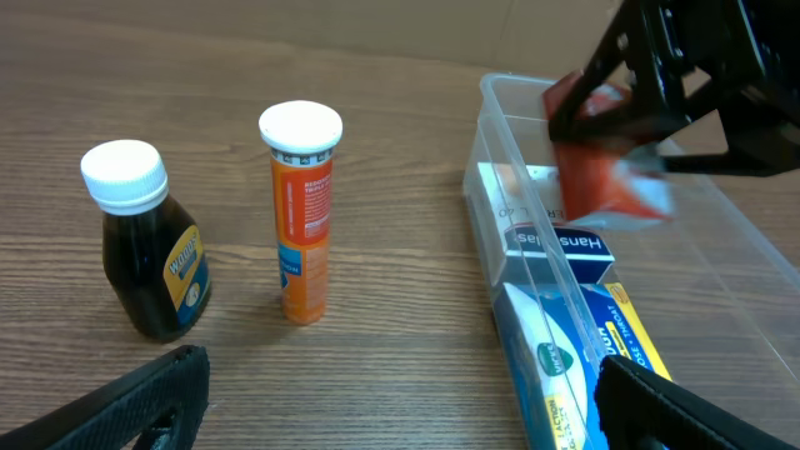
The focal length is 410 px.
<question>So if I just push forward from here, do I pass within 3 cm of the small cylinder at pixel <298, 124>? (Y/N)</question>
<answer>N</answer>
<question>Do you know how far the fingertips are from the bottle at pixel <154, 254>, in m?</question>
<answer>0.152 m away.</answer>
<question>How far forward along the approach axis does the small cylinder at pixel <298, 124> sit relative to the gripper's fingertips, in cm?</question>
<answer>About 9.5 cm along the axis.</answer>
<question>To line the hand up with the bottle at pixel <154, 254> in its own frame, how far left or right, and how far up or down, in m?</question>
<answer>Move the gripper 0.117 m to the left and 0.023 m down.</answer>
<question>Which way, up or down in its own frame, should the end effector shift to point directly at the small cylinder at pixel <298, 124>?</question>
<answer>Shift up.</answer>
